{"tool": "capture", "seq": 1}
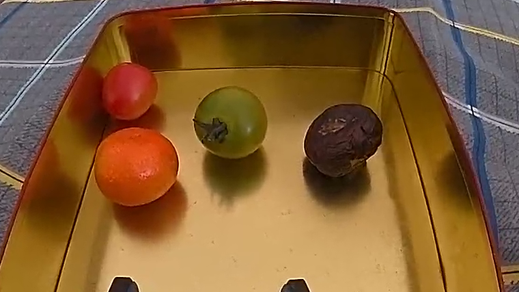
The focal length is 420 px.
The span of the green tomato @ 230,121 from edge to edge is 4 centimetres.
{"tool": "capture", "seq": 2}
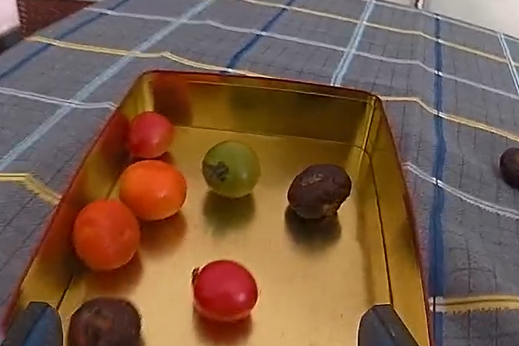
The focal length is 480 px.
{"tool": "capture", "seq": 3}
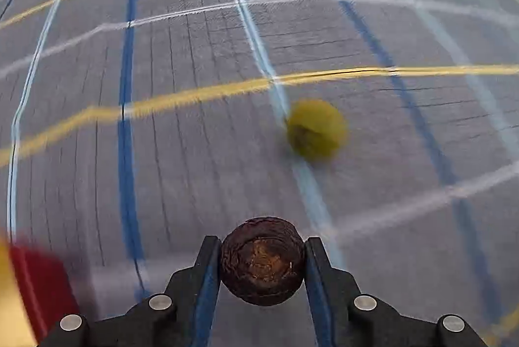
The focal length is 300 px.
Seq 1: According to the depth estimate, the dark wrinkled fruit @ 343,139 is 19 centimetres from the camera.
